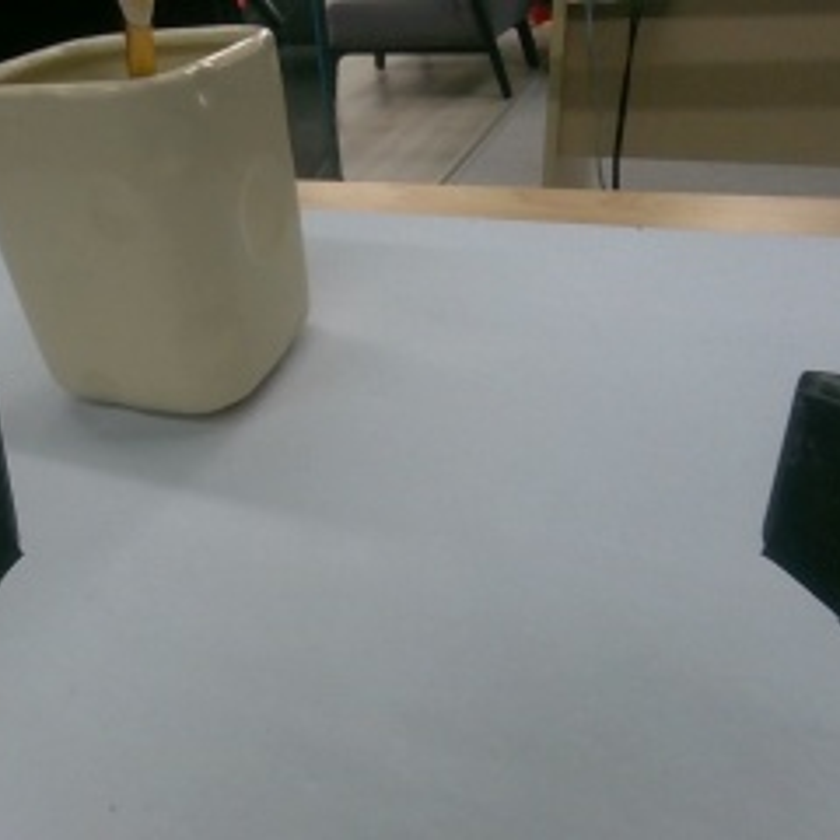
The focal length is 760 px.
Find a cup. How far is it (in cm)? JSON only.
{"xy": [145, 215], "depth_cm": 21.0}
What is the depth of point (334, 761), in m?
0.15
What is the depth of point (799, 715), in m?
0.15
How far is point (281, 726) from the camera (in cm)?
16.2
